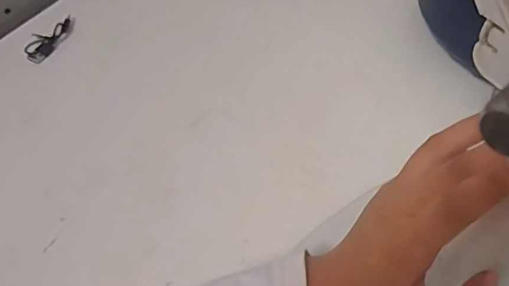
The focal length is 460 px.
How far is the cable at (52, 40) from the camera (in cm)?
50.9
